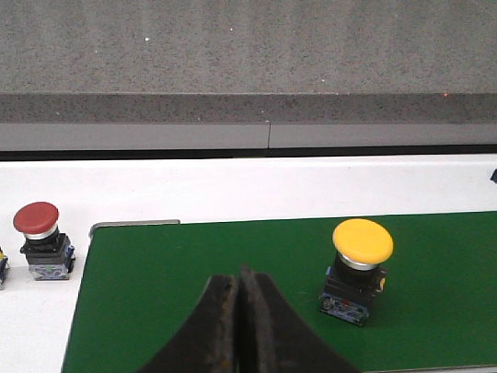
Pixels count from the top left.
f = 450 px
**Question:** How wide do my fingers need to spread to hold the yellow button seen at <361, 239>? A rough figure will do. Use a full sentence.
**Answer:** The yellow button seen at <361, 239> has a width of 4 cm.

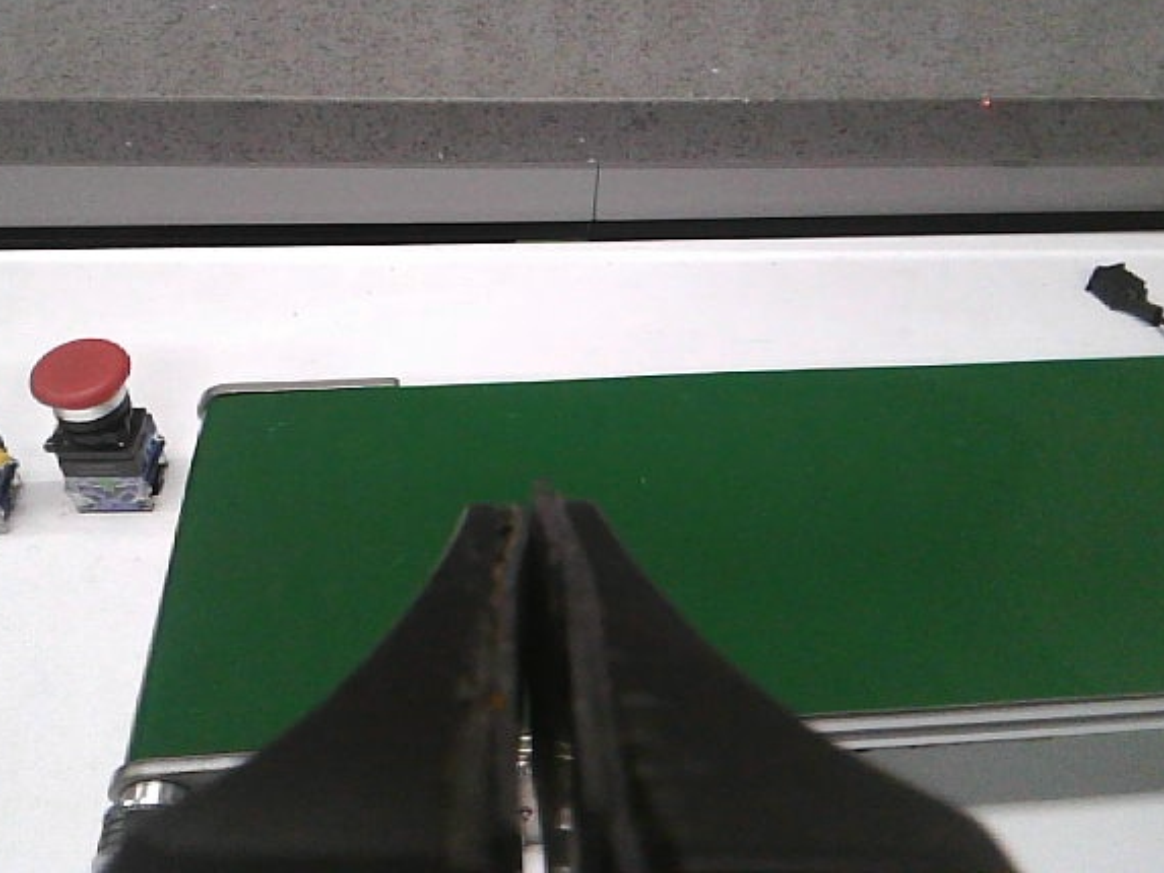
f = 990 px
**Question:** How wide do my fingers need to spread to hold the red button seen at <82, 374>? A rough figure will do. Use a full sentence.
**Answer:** The red button seen at <82, 374> has a width of 4 cm.

